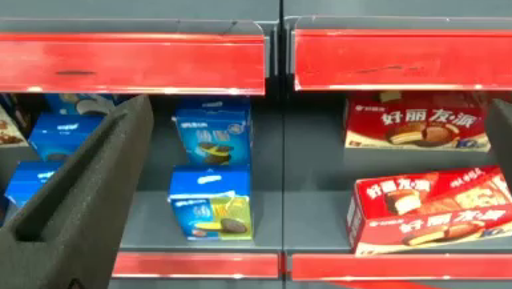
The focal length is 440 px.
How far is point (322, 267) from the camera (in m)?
0.564
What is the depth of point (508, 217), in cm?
52.2
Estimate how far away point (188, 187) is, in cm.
46.8
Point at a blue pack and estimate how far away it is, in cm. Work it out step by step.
Position in the image: (208, 191)
Edges: (170, 202), (249, 202)
Span in pixels = 249 - 170 = 79 px
Physical span ≈ 8.5 cm
Distance = focal length × physical span / span in pixels = 440 × 8.5 / 79 = 47.3 cm
